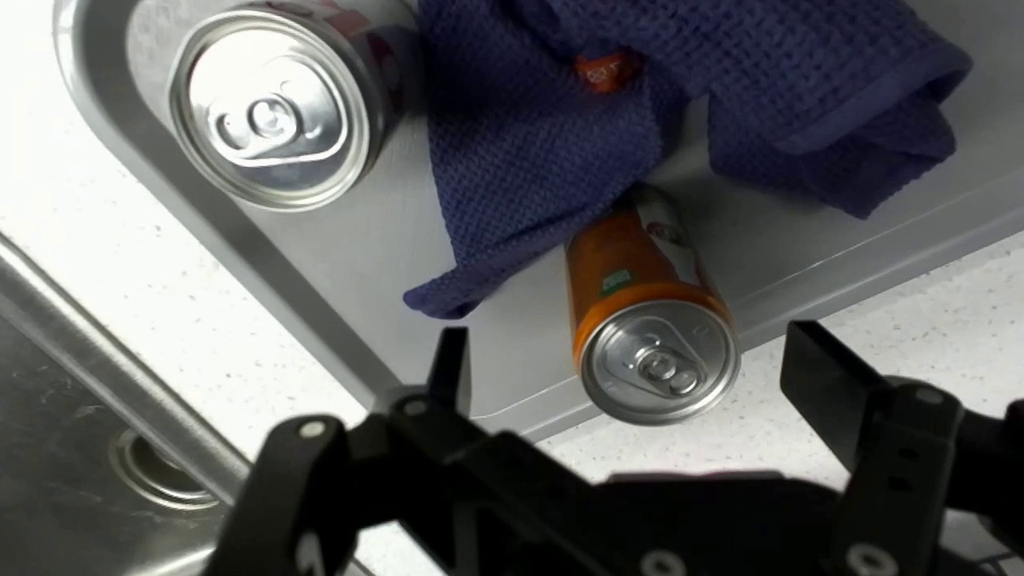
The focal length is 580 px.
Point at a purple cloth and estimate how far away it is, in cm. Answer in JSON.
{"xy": [826, 74], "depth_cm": 15.5}
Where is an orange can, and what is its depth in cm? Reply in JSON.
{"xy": [656, 350], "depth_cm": 19.5}
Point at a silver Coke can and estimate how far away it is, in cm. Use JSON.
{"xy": [297, 77], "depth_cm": 15.4}
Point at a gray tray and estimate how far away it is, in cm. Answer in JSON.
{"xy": [798, 261], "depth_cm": 29.3}
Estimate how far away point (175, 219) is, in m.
0.295
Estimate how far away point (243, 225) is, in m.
0.287
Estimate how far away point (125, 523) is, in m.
0.618
